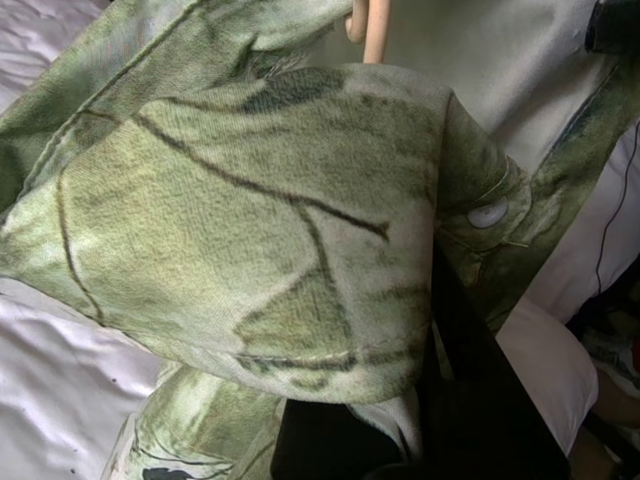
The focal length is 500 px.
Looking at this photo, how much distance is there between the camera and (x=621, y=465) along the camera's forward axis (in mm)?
1125

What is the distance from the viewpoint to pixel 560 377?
0.551 meters

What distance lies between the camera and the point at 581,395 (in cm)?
56.3

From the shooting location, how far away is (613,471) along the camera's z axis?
113.8 cm

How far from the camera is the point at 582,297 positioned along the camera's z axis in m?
1.134

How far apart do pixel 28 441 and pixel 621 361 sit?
56.77 inches

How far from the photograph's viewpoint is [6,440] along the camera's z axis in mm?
359

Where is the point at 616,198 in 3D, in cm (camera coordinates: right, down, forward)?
(62.0, -8.6, 101.5)

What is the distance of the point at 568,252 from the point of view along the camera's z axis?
107.2 cm

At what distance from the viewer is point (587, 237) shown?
3.444 feet

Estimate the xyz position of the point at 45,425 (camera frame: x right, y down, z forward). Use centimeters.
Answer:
(-20.8, 14.0, 37.3)

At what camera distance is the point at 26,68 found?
670 millimetres

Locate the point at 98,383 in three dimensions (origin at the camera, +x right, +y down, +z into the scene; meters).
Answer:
(-0.183, 0.118, 0.408)
